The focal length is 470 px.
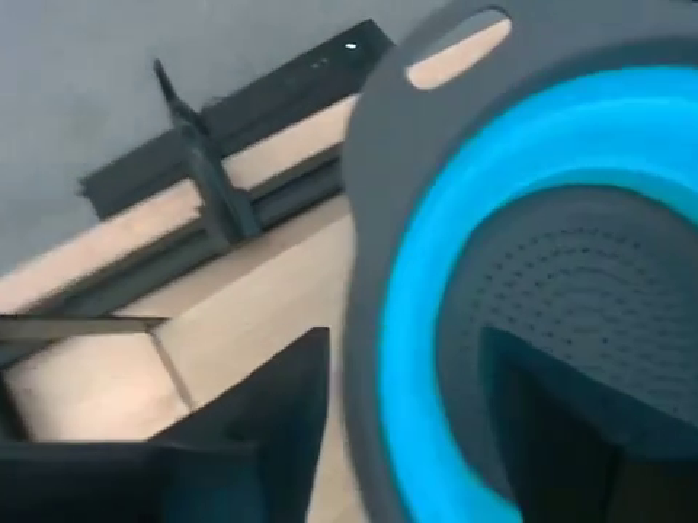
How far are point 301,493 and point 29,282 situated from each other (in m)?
0.23

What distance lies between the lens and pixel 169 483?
0.04 metres

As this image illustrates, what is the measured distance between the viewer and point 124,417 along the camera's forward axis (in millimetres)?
234

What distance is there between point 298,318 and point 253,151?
0.327 ft

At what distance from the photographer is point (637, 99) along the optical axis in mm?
142

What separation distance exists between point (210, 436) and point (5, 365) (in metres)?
0.24

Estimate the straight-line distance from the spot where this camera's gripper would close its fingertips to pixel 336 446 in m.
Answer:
0.11

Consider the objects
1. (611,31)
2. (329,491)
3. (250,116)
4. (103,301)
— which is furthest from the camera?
(250,116)

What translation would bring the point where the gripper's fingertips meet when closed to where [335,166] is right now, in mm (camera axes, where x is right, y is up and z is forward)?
(-22, 70, 138)

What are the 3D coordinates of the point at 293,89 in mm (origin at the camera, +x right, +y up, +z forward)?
(-31, 95, 262)

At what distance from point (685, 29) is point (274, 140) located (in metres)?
0.18

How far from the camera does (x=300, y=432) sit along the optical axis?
0.248 ft

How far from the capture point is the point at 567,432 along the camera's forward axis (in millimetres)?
67

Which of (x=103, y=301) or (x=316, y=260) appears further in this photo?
(x=103, y=301)

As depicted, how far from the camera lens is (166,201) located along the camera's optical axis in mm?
246

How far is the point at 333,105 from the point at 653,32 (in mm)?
162

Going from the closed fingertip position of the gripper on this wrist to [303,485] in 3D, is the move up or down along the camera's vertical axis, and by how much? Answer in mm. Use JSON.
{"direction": "down", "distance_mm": 18}

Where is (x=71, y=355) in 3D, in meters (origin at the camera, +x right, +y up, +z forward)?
(-0.138, -0.047, 0.240)

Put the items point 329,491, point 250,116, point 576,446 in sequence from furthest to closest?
point 250,116, point 329,491, point 576,446

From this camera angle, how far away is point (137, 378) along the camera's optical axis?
0.776ft

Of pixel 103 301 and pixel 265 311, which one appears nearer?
pixel 265 311

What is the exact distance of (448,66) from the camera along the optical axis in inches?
10.03

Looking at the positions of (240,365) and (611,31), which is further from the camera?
(240,365)

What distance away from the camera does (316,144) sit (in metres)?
0.26

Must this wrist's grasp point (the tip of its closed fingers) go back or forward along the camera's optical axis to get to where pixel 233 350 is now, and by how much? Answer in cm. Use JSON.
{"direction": "forward", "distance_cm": 9.7}

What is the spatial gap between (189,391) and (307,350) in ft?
0.44

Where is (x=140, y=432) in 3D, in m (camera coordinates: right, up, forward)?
(-0.102, -0.084, 0.233)
